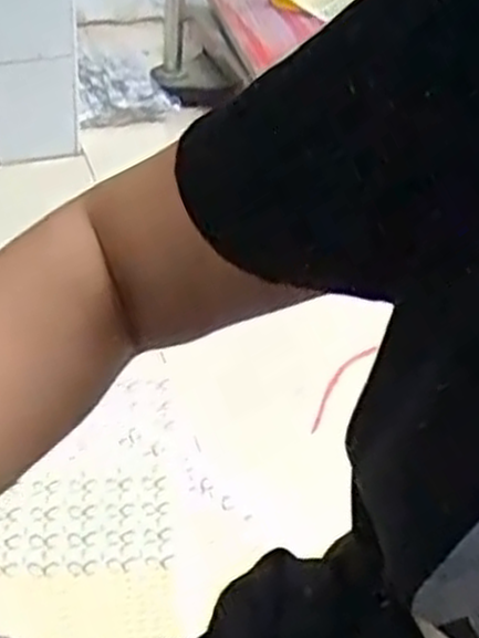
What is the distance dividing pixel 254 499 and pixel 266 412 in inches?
4.07

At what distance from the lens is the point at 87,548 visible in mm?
967

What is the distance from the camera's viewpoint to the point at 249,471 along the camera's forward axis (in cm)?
106.8

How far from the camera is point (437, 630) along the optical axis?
11.32 inches

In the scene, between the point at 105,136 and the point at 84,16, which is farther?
the point at 84,16

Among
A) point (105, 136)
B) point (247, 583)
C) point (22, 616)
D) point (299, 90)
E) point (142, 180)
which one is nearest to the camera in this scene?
point (299, 90)

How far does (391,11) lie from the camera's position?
30.1cm

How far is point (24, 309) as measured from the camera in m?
0.343

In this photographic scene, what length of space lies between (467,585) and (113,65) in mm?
1713

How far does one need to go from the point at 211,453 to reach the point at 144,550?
13.6 centimetres

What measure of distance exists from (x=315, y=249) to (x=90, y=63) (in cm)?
160.6

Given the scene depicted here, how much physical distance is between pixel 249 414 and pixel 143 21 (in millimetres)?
1298

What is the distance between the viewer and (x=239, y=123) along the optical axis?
331mm

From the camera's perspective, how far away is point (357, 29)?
307 mm

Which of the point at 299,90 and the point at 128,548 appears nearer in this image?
the point at 299,90

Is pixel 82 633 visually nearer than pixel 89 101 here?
Yes

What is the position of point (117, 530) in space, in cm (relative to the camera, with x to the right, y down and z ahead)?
(-13.3, 22.6, 98.5)

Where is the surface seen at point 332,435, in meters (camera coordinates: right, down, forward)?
(0.112, 0.139, 1.111)

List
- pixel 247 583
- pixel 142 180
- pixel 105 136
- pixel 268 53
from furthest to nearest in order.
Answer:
pixel 268 53 → pixel 105 136 → pixel 247 583 → pixel 142 180

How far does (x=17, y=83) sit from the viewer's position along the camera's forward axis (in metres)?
1.560

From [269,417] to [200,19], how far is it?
1313 mm

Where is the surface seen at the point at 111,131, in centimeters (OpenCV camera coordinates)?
(-24.1, -35.4, 162.7)

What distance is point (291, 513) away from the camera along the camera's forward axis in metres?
1.056
